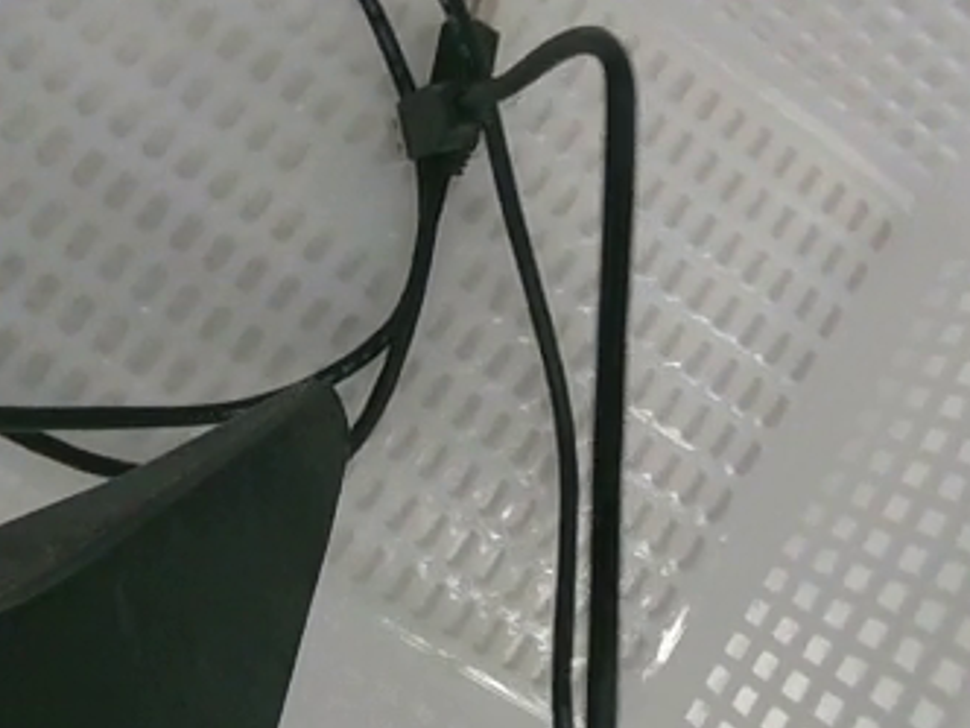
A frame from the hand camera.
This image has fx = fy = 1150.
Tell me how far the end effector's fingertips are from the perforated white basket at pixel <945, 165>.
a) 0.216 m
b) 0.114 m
a
